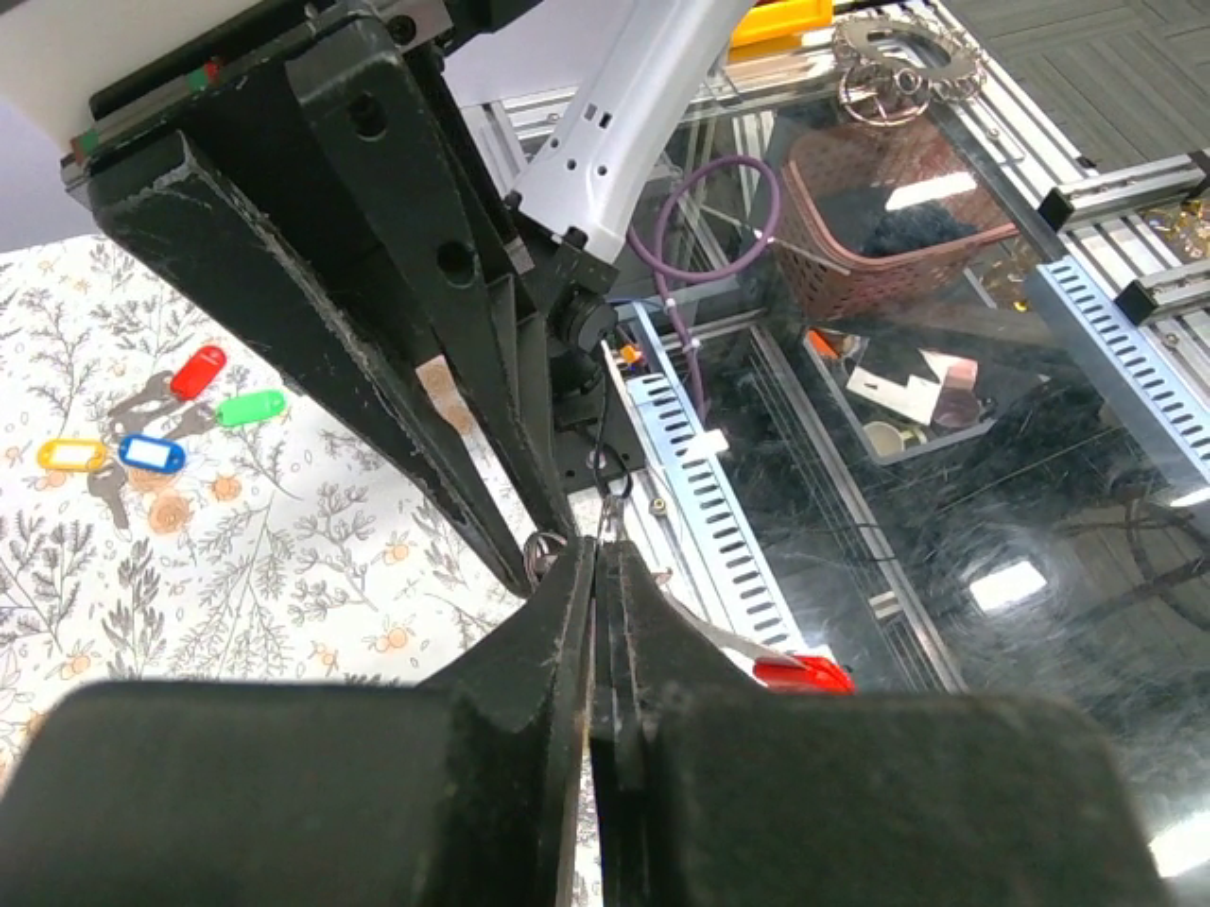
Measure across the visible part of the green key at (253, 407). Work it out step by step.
Real size ≈ 4.9 cm
Endpoints: (215, 415), (284, 401)
Apparent size = sqrt((284 - 215)^2 + (415 - 401)^2) = 70 px
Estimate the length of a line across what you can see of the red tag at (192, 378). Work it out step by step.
Real size ≈ 4.5 cm
Endpoints: (176, 395), (220, 351)
Apparent size = sqrt((220 - 176)^2 + (395 - 351)^2) = 62 px
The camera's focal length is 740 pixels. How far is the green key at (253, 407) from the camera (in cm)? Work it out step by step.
Depth = focal length * real size / apparent size = 740 * 4.9 / 70 = 51.8 cm
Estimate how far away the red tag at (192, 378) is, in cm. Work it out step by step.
Depth = focal length * real size / apparent size = 740 * 4.5 / 62 = 53.7 cm
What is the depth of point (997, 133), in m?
0.709
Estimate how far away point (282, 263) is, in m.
0.143
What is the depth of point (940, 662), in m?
0.467
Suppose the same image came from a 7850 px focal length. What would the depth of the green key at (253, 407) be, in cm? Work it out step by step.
Depth = focal length * real size / apparent size = 7850 * 4.9 / 70 = 549.5 cm
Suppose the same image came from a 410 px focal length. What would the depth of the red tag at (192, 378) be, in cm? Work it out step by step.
Depth = focal length * real size / apparent size = 410 * 4.5 / 62 = 29.8 cm
